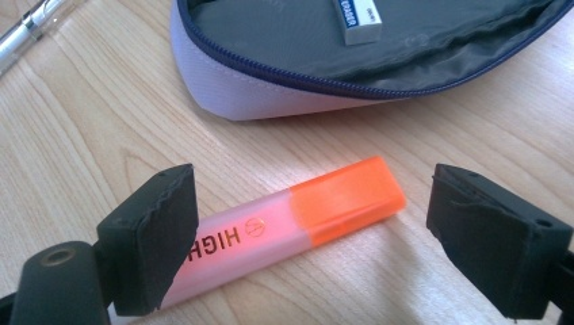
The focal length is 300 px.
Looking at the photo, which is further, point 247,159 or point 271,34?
point 271,34

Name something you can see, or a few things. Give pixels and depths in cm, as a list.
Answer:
- eraser (359, 20): 14.7 cm
- pen (27, 30): 17.2 cm
- case (271, 95): 11.6 cm

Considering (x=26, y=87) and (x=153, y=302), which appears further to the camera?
(x=26, y=87)

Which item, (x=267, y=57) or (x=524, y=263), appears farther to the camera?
(x=267, y=57)

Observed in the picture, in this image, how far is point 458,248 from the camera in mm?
81

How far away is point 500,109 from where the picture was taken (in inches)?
5.58

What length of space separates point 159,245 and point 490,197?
0.080m

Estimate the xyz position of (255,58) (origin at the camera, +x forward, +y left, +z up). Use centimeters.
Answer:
(14.7, 1.6, 5.2)

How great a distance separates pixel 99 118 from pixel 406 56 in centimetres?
15.5

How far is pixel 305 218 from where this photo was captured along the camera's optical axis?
10.5cm

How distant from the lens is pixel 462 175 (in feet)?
0.270

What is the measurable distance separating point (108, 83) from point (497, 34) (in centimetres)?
20.2

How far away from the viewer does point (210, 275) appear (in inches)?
3.90

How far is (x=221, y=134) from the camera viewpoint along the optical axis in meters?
0.140

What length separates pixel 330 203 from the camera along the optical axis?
107 millimetres

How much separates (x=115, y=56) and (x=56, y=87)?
0.035 metres

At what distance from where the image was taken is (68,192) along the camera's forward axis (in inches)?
5.07

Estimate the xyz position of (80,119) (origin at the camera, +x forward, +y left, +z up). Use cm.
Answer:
(14.7, 10.4, 2.1)
